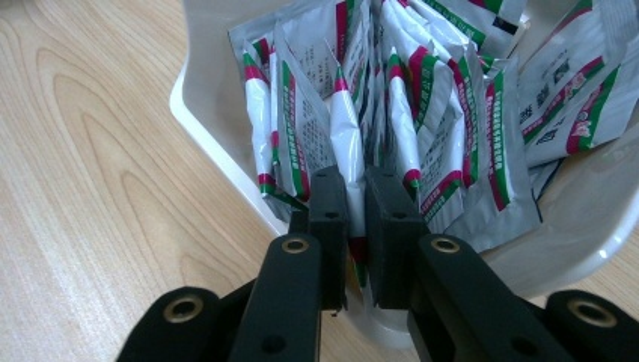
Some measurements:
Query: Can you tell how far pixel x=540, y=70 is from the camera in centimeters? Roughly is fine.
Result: About 13 centimetres.
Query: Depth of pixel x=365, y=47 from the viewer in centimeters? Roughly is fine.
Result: About 13 centimetres.
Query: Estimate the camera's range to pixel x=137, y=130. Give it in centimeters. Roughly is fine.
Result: About 19 centimetres.
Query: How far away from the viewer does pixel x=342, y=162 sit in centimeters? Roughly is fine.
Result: About 10 centimetres.
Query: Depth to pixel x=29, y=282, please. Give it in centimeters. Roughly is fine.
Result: About 14 centimetres.
